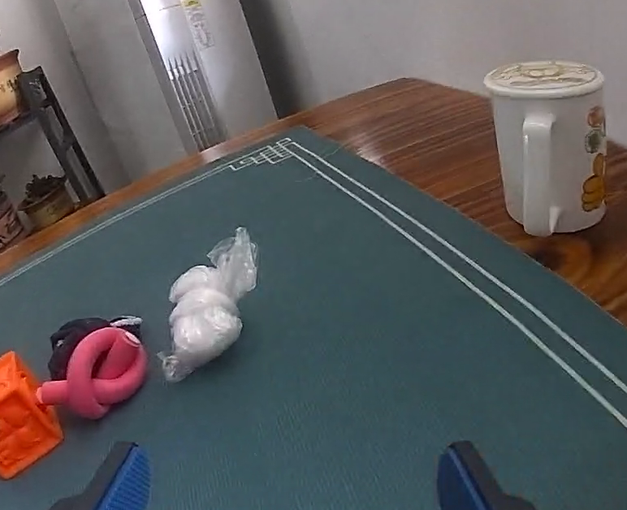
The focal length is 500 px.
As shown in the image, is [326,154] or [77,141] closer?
[326,154]

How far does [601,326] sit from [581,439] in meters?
0.073

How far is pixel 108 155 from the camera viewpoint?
1.626 m

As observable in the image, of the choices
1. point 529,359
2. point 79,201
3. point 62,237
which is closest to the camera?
point 529,359

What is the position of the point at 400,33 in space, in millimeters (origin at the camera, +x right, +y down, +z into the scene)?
(140, -355, 733)

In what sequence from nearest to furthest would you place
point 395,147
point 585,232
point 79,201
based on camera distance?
1. point 585,232
2. point 395,147
3. point 79,201

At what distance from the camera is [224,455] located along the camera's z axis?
9.14 inches

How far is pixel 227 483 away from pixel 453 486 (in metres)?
0.153

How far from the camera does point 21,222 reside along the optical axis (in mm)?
1482

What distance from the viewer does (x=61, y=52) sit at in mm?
1458

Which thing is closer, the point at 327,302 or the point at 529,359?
the point at 529,359

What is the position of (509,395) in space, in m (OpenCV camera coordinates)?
(0.093, 0.063, 0.215)

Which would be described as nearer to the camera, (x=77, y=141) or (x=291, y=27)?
(x=291, y=27)

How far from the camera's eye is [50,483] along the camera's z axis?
243 mm

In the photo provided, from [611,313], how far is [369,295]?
0.485 feet

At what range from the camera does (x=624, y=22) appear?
333 millimetres

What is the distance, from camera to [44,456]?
26.5 cm

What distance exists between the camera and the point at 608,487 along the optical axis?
159 mm

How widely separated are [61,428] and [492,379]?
0.265 m

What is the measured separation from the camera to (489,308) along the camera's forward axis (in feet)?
0.881

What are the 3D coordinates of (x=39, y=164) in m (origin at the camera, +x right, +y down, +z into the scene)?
(-0.960, -0.347, 1.561)

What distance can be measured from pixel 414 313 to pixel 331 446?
0.317ft
